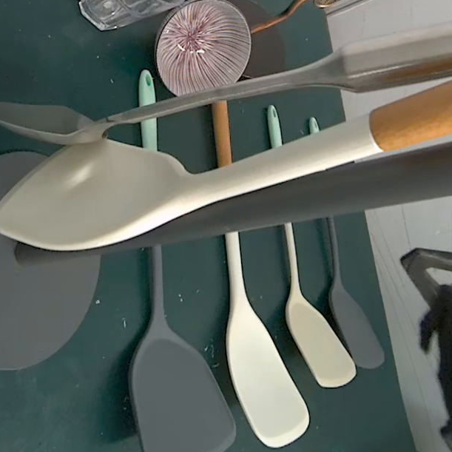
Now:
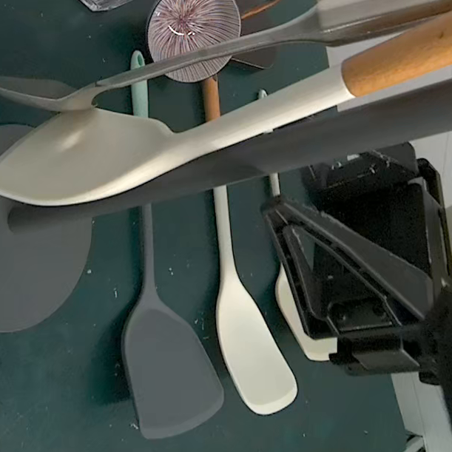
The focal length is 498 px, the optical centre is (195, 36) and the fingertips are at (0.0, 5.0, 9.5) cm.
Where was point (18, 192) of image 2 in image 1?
[27, 235]
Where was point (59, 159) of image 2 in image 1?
[68, 196]
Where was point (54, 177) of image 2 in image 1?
[63, 218]
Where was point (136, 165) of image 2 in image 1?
[148, 208]
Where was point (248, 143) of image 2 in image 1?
[267, 190]
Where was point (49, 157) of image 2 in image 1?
[58, 193]
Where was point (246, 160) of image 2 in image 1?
[263, 206]
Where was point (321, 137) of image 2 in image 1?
[346, 187]
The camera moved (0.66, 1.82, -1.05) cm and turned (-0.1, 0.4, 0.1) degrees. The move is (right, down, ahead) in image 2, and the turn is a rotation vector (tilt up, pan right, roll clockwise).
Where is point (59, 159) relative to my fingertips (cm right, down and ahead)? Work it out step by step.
Match in image 1: (68, 196)
Lens distortion: small
With the camera's turn undone = (68, 196) rotated by (0.1, -0.4, -0.1) degrees = (65, 196)
Disparity in y = 196 - 159 = 37 px
Pixels from centre = 196 - 36 = 160 px
Depth = (focal length * move down - pixels from centre * move ahead) / disparity = (498 * 1.82 - 160 * (-1.05)) / 37 = (906.36 - (-168)) / 37 = 1074.36 / 37 = 29.0 cm
Right of the camera ≈ -7.9 cm
Down from the camera ≈ 6.7 cm
Offset = (right, down, depth) - fingertips = (-7.9, 6.7, 29.0) - (0.0, 5.0, 9.5) = (-7.9, 1.7, 19.5) cm
Is that point where the fingertips would close? no
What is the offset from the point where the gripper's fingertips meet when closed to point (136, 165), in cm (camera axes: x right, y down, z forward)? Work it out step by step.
Match in image 1: (148, 208)
Lens distortion: small
With the camera's turn undone = (148, 208) rotated by (0.1, -0.4, -0.1) degrees = (145, 207)
Disparity in y = 207 - 165 = 42 px
Pixels from centre = 207 - 36 = 171 px
Depth = (focal length * move down - pixels from centre * move ahead) / disparity = (498 * 1.82 - 171 * (-1.05)) / 42 = (906.36 - (-179.55)) / 42 = 1085.91 / 42 = 25.9 cm
Right of the camera ≈ -3.1 cm
Down from the camera ≈ 6.3 cm
Offset = (right, down, depth) - fingertips = (-3.1, 6.3, 25.9) - (0.0, 5.0, 9.5) = (-3.1, 1.3, 16.4) cm
Is that point where the fingertips would close? no
